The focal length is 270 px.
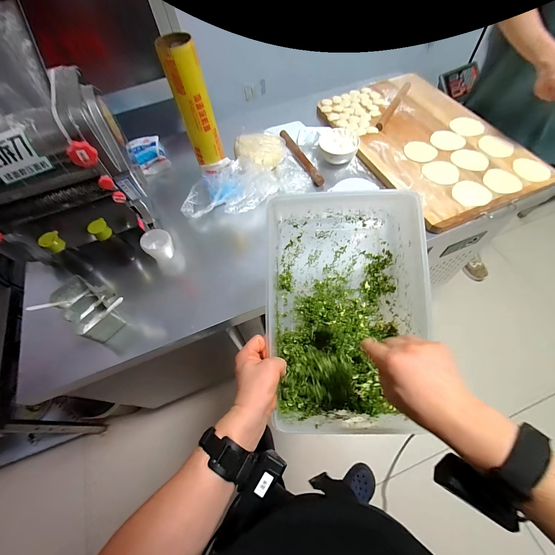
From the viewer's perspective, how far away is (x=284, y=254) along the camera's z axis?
53.0cm

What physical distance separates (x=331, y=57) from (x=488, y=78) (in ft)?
2.179

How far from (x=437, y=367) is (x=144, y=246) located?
0.695 meters

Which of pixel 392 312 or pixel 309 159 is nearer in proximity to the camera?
pixel 392 312

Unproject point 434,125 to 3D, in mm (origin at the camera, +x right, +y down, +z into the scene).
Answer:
(513, -496, 890)

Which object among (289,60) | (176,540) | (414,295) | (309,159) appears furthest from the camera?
(289,60)

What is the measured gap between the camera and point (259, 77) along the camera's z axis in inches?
46.43

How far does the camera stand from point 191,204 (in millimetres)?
811

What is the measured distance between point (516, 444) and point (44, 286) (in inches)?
40.41

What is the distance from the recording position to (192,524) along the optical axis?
288 mm

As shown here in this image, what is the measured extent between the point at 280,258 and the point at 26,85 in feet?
2.194

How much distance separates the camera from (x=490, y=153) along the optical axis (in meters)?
0.797

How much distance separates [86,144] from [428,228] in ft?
2.588

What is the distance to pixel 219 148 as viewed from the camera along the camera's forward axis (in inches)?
31.17

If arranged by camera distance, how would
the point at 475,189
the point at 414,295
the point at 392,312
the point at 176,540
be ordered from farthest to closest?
the point at 475,189 > the point at 392,312 > the point at 414,295 > the point at 176,540

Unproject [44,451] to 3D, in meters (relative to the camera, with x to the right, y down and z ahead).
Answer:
(-0.953, 0.711, 1.116)

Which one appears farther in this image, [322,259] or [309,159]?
[309,159]

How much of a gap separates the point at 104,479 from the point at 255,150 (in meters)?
1.507

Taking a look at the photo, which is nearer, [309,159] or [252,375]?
[252,375]

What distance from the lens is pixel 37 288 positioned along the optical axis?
754 millimetres

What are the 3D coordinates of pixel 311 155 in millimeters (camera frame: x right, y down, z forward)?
(111, -401, 892)

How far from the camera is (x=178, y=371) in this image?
1063 mm

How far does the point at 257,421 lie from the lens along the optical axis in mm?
352
